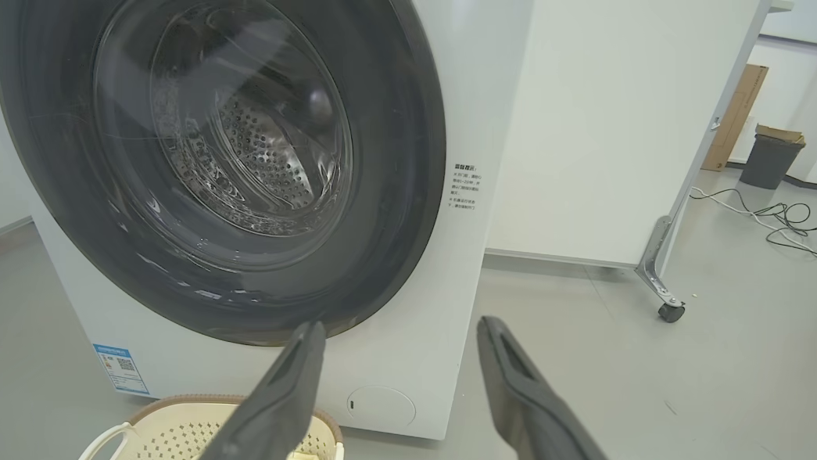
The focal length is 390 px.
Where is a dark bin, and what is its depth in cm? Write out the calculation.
Location: (769, 159)
Edges: (750, 154), (789, 168)
Size in the image = sqrt((789 - 750)^2 + (168 - 154)^2) = 41 px
True size ≈ 22.7 cm
Distance = focal length * true size / size in the image = 390 * 22.7 / 41 = 215.9 cm
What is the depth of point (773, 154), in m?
2.24
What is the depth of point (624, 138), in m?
0.95
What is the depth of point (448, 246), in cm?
43.8
